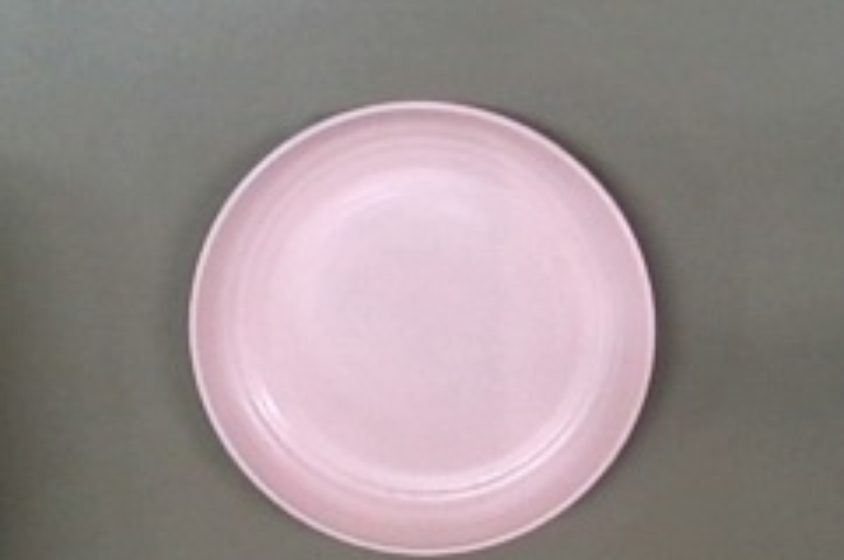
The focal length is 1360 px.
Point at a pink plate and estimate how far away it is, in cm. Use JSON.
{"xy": [425, 327], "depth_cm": 59.9}
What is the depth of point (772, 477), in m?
0.601
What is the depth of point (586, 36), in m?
0.572
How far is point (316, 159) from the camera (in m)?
0.585
